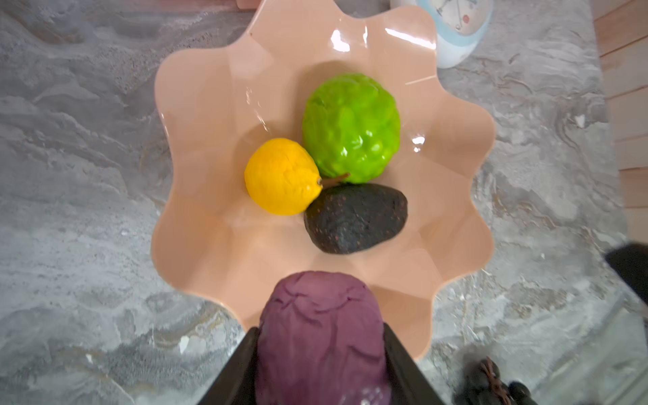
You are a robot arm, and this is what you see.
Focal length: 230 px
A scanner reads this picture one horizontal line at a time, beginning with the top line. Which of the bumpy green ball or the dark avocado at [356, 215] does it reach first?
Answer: The bumpy green ball
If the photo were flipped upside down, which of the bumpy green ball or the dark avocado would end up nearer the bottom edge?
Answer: The bumpy green ball
